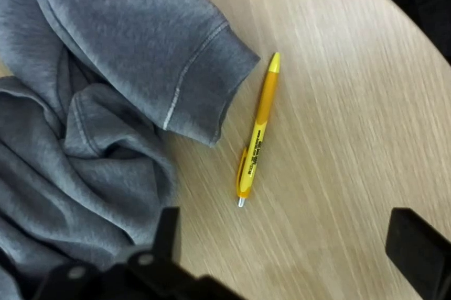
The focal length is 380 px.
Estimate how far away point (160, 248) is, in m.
0.124
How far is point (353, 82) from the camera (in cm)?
32.5
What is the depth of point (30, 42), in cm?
28.5
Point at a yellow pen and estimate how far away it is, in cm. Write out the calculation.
Location: (250, 153)
Edge pixels: (238, 205), (276, 52)
Size in pixels = √((276 − 238)² + (205 − 52)²) = 158 px
Physical size ≈ 13.7 cm
Depth = focal length × physical size ÷ size in pixels = 380 × 13.7 ÷ 158 = 32.9 cm
